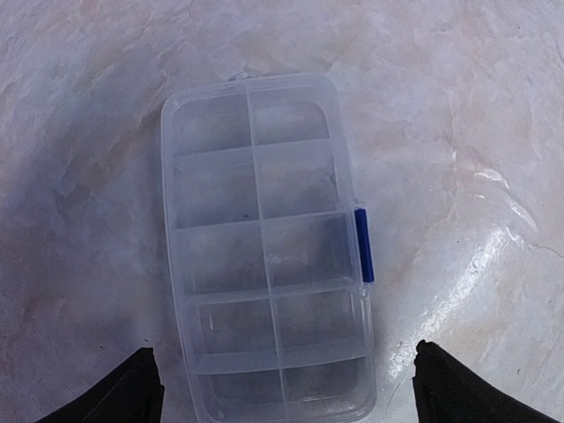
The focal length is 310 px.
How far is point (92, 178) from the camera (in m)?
0.12
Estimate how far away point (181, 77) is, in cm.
13.0
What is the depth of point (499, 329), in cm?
11.5
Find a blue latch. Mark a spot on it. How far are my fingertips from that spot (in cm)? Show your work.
Where the fingertips would meet: at (286, 366), depth ~ 9.4 cm
Blue latch: at (364, 245), depth ~ 11.1 cm
Ahead = object depth - fingertip depth = 11.1 - 9.4 = 1.7 cm
Right of the fingertips ~ 2.8 cm
Down from the fingertips ~ -3.9 cm
Straight-line distance = sqrt(ahead**2 + right**2 + down**2) = sqrt(1.7**2 + 2.8**2 + (-3.9)**2) = 5.1 cm
